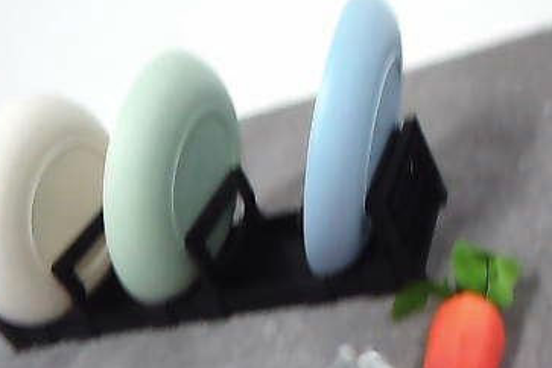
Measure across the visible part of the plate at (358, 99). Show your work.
True size: about 17.4 cm
Edge pixels: (313, 272), (387, 5)
Size in the image = sqrt((387 - 313)^2 + (272 - 5)^2) = 277 px
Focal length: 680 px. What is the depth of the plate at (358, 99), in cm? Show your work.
Distance = focal length * true size / size in the image = 680 * 17.4 / 277 = 42.7 cm
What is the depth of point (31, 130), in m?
0.512
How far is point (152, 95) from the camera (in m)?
0.444
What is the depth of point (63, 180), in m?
0.552
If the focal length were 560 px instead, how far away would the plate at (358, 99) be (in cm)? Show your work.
Distance = focal length * true size / size in the image = 560 * 17.4 / 277 = 35.2 cm
